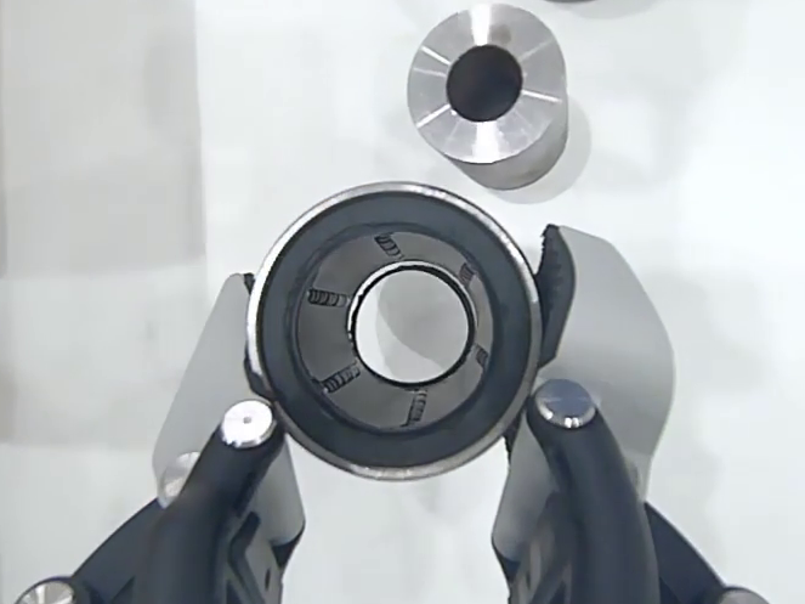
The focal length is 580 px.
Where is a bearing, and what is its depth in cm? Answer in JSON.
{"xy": [287, 329], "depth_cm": 10.0}
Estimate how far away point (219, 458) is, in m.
0.086
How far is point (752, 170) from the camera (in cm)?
16.1
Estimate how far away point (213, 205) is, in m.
0.214
